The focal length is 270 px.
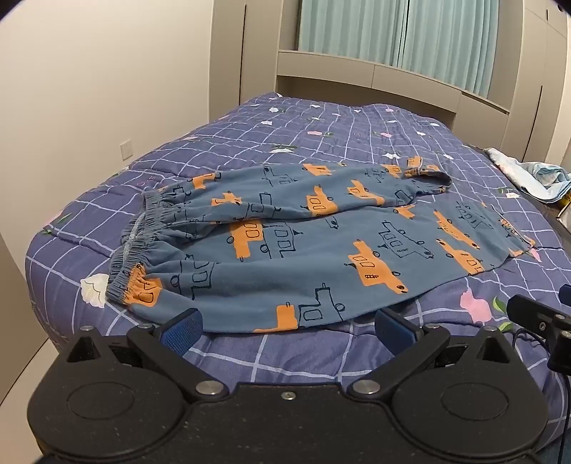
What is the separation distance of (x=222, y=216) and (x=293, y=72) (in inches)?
71.81

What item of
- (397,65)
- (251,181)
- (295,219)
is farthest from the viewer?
(397,65)

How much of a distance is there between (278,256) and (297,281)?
0.051m

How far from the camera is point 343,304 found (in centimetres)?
23.3

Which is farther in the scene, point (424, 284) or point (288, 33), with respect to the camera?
point (288, 33)

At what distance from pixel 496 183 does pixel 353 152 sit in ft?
1.367

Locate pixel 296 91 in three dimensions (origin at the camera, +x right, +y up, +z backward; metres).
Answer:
(0.054, 1.221, -1.866)

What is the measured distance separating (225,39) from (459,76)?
1972 millimetres

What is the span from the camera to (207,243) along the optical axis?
0.933ft

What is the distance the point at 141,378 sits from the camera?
0.184 ft

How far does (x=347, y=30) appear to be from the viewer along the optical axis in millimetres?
1680

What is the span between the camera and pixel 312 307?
0.746ft

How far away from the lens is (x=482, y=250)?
31.0cm

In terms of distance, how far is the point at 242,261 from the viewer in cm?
27.3

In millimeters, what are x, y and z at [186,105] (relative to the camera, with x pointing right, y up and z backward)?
(-724, 993, -1604)

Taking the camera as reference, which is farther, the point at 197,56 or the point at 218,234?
the point at 197,56

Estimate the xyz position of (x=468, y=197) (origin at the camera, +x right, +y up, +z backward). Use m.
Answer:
(0.367, 0.099, -0.452)

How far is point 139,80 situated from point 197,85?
628mm

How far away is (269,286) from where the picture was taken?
0.786ft

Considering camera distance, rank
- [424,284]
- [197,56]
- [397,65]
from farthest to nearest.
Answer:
[397,65] → [197,56] → [424,284]

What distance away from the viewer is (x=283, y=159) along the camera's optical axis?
1.703 ft

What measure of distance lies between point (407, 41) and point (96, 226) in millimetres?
2482

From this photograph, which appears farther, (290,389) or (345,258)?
(345,258)
